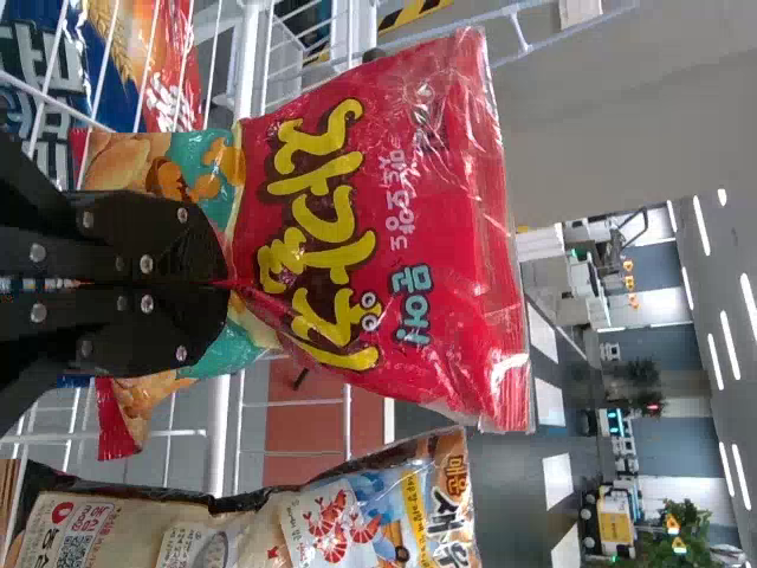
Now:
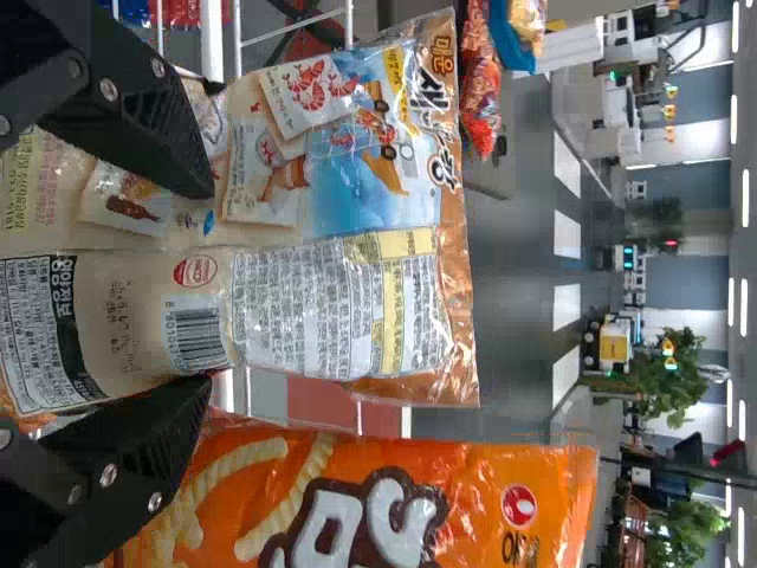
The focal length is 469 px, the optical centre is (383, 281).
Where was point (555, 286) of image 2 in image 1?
[543, 459]
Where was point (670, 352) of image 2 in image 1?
[675, 530]
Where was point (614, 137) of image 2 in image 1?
[583, 306]
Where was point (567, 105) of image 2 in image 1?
[536, 279]
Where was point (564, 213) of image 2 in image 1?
[544, 380]
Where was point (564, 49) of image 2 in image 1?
[530, 246]
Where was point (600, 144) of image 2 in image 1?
[570, 312]
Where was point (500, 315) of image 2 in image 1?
[490, 495]
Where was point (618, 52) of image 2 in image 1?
[575, 233]
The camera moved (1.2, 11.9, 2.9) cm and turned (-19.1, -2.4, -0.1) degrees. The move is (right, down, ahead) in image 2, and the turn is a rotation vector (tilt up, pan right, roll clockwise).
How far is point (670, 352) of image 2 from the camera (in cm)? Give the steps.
Match in image 1: (675, 530)
Lens distortion: small
Without the rotation = (675, 530) rotated by (19.1, 2.4, 0.1) degrees = (669, 358)
Parallax in y = 358 − 352 = 6 px, too small to triangulate
Estimated depth ≈ 647.1 cm
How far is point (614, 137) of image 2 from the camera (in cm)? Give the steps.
Match in image 1: (583, 306)
Lens distortion: small
Without the rotation = (583, 306) rotated by (19.1, 2.4, 0.1) degrees = (615, 145)
Parallax in y = 145 − 137 = 8 px, too small to triangulate
Estimated depth ≈ 615.8 cm
